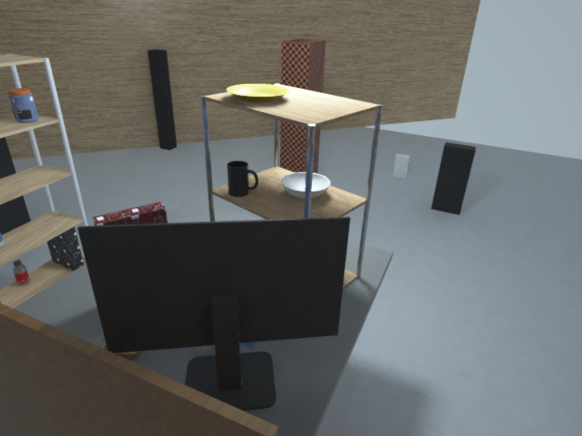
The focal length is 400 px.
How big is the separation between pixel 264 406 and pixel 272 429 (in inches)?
15.57

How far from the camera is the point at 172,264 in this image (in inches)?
32.97

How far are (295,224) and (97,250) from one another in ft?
1.286

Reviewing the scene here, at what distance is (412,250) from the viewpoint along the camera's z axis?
2.767m

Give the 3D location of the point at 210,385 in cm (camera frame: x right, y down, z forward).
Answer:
(-19.9, 41.2, 100.9)

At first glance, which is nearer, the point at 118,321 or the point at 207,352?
the point at 118,321

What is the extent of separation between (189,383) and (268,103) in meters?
0.756

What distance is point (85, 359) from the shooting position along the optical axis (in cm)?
72.1

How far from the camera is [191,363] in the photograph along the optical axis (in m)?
1.065

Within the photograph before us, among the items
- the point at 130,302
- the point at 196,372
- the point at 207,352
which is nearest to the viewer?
the point at 130,302

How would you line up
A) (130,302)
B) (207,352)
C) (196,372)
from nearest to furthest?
(130,302)
(196,372)
(207,352)

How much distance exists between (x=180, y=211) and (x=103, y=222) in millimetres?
710

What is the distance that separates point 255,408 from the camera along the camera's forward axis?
0.960m

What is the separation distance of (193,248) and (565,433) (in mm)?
1713

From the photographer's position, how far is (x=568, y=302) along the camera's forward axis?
2318 mm

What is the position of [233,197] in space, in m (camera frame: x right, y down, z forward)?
(-0.179, -0.065, 1.262)

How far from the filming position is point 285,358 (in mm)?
1101

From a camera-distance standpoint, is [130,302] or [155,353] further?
[155,353]

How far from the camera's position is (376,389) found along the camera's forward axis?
1771 millimetres

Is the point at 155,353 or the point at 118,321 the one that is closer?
the point at 118,321

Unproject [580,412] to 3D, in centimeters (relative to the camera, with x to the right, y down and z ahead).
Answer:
(122.2, 82.0, 168.8)

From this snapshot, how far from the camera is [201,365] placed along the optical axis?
1061 millimetres

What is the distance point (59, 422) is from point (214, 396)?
32.9 cm
